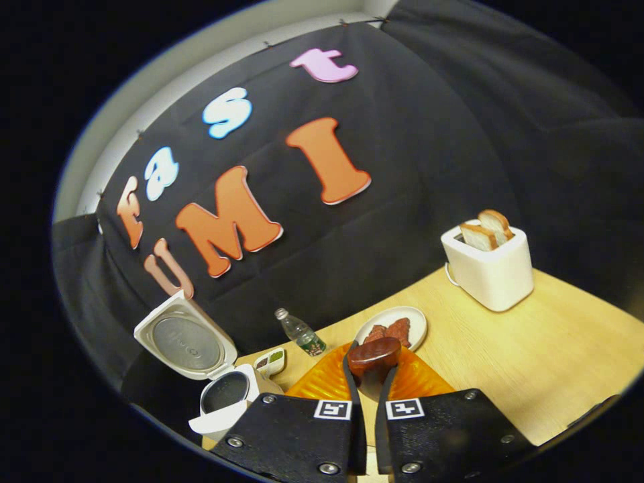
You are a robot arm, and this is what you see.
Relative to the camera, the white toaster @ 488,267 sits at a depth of 27.9 cm.
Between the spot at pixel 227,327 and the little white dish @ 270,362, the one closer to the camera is the little white dish @ 270,362.
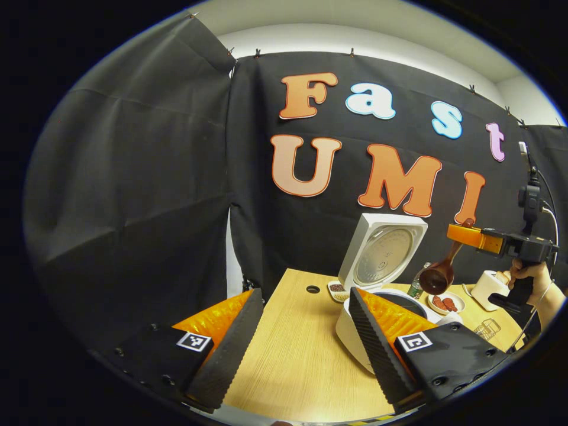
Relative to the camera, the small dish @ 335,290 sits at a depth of 69.6 cm.
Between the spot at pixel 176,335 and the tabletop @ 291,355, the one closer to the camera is the spot at pixel 176,335.
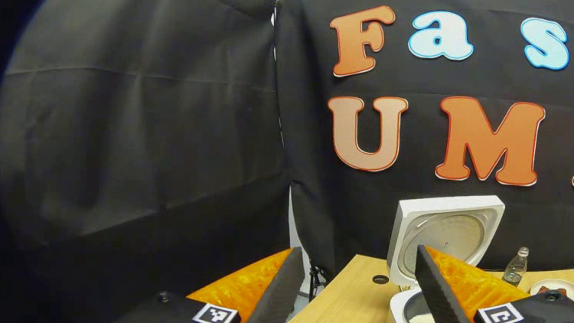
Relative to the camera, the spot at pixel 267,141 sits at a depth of 103.1 cm.
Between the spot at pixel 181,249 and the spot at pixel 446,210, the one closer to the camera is the spot at pixel 446,210.
